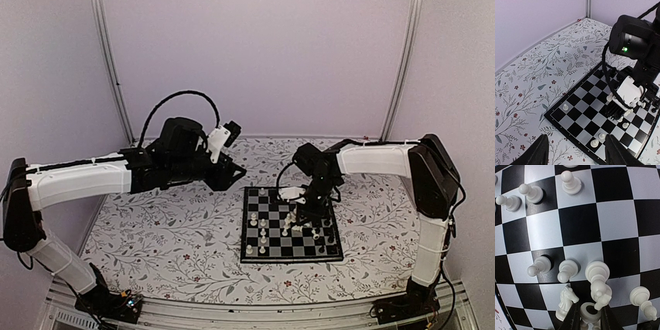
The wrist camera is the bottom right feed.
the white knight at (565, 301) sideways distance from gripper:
Left 2.1 cm.
